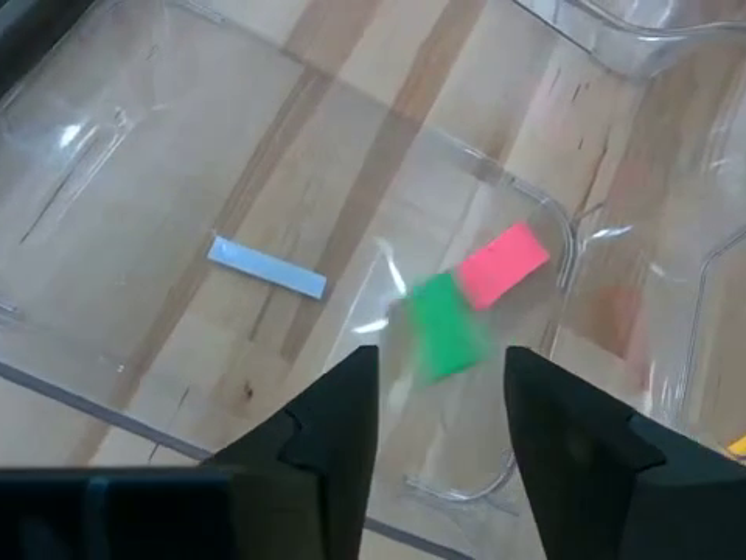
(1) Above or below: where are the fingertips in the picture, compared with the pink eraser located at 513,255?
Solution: below
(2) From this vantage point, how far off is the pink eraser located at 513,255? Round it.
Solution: 22 centimeters
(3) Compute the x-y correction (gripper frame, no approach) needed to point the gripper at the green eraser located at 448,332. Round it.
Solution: 1 centimeter right, then 3 centimeters down
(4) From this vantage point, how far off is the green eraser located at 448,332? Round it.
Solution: 20 centimeters
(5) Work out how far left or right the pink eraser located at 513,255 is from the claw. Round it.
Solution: 4 centimeters right
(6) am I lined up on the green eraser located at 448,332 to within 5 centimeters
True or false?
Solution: true
